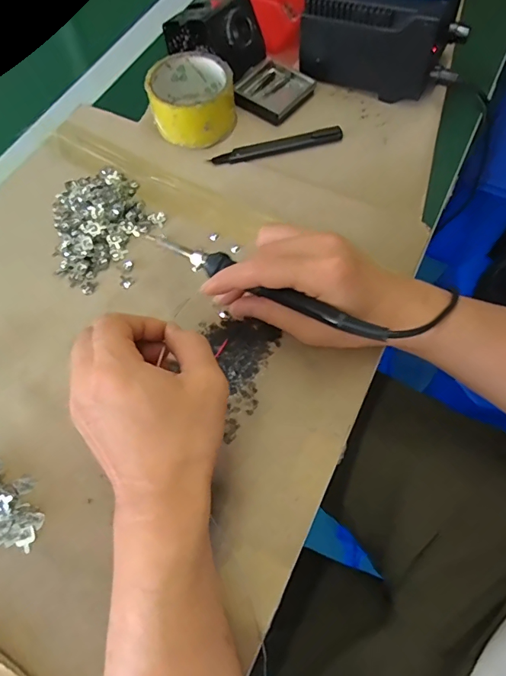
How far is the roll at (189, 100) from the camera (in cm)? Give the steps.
Edge pixels: (193, 51), (193, 149)
True size ≈ 10.1 cm
Size in pixels = 149 − 51 = 98 px
Focal length ≈ 430 px
Distance from the camera = focal length × true size ÷ size in pixels = 430 × 10.1 ÷ 98 = 44.3 cm
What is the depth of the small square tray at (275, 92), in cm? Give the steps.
Edge pixels: (244, 75), (301, 105)
True size ≈ 7.2 cm
Size in pixels = √((301 − 244)² + (105 − 75)²) = 64 px
Distance from the camera = focal length × true size ÷ size in pixels = 430 × 7.2 ÷ 64 = 48.4 cm
